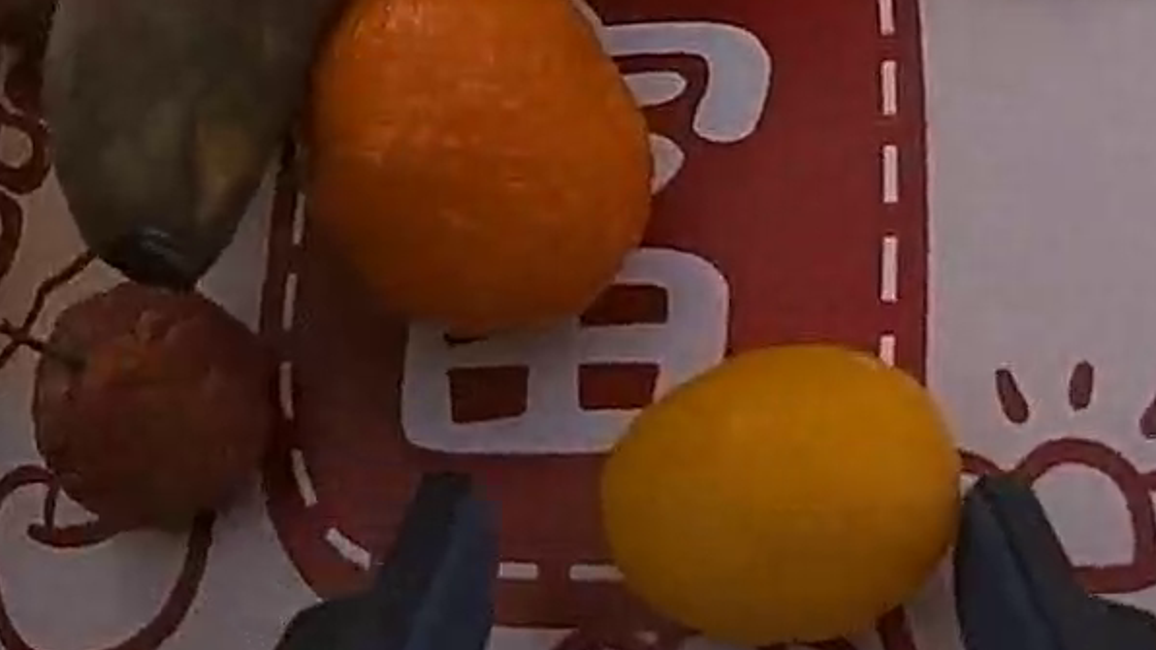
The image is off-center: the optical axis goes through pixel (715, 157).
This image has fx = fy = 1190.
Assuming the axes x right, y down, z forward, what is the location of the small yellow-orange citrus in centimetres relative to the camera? (0.5, 2.9, 11.1)
